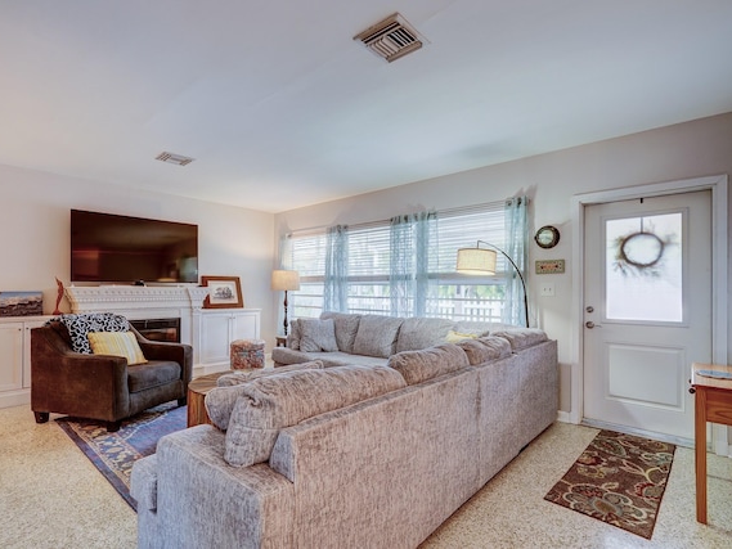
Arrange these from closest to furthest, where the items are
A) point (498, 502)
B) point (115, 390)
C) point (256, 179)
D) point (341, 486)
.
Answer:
1. point (341, 486)
2. point (498, 502)
3. point (115, 390)
4. point (256, 179)

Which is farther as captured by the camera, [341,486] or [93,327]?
[93,327]

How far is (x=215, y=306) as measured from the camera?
5628 mm

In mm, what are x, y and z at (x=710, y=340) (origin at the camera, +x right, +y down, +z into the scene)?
(2581, 490, 2832)

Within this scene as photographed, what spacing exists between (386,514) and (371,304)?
3555mm

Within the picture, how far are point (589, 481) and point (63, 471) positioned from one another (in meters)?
3.32

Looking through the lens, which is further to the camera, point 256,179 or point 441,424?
point 256,179

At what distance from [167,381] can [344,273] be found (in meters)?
2.46

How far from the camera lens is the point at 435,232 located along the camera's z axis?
4.34 meters

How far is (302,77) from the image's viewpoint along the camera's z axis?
7.72 feet

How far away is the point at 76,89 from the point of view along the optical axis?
2.53 meters

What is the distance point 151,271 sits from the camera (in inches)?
197

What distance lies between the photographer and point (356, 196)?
5236 mm

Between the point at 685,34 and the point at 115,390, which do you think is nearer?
the point at 685,34

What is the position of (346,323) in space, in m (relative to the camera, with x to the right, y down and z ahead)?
(-0.22, 0.57, 4.54)

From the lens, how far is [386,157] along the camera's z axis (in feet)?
12.3

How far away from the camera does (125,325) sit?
13.2 ft

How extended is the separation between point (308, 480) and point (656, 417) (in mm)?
3148

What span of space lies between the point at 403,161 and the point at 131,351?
3.19 m

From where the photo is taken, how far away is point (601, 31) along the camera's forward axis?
1885 millimetres

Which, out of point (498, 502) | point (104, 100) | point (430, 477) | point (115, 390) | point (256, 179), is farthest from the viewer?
point (256, 179)

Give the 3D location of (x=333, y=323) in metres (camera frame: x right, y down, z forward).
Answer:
(-0.37, 0.57, 4.59)

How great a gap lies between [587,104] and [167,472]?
3.16 metres
